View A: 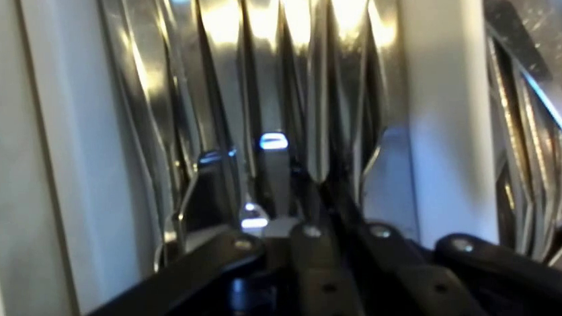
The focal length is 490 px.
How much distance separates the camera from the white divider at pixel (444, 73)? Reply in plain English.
From where the picture was taken, the white divider at pixel (444, 73) is about 15.9 cm away.
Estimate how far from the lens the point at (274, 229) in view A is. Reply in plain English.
From where the picture was taken, the point at (274, 229) in view A is about 17.0 cm away.
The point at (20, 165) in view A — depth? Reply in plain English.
Measured from the camera, the point at (20, 165) in view A is 11.1 cm away.
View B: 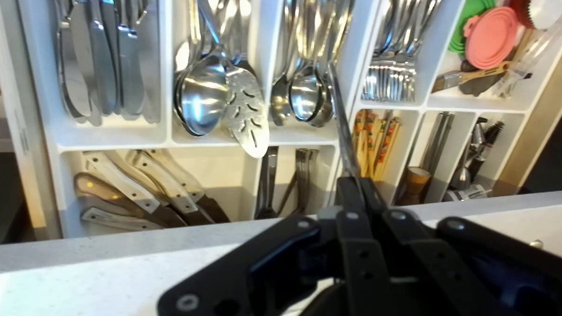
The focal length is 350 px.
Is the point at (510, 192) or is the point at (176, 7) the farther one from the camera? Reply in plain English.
Of the point at (510, 192) and the point at (176, 7), the camera is farther from the point at (510, 192).
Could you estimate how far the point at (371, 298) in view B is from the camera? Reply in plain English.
From the lens, the point at (371, 298) in view B is about 7.7 cm away.
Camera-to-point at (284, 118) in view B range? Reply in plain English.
The image puts the point at (284, 118) in view B at a depth of 47.5 cm.
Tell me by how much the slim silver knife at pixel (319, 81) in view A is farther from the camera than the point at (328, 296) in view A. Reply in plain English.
The additional distance from the camera to the slim silver knife at pixel (319, 81) in view A, beyond the point at (328, 296) in view A, is 7.2 cm.
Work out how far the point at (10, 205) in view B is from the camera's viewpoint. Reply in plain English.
The image puts the point at (10, 205) in view B at a depth of 40.0 cm.
